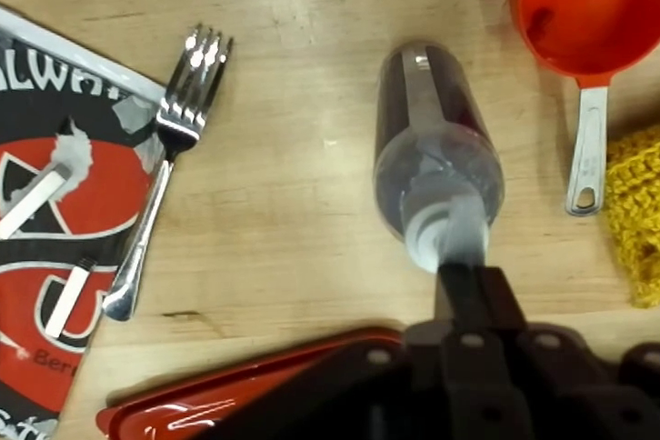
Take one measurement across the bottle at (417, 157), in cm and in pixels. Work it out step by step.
Physical span ≈ 4.1 cm
Edges: (376, 164), (493, 146)
Span in pixels = sqrt((493 - 376)^2 + (164 - 146)^2) = 118 px
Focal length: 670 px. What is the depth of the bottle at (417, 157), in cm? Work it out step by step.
Depth = focal length * physical span / span in pixels = 670 * 4.1 / 118 = 23.3 cm
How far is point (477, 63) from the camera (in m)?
0.356
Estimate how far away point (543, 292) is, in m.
0.422
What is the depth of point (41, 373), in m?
0.468
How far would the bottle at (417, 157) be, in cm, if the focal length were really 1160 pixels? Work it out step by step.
Depth = focal length * physical span / span in pixels = 1160 * 4.1 / 118 = 40.3 cm
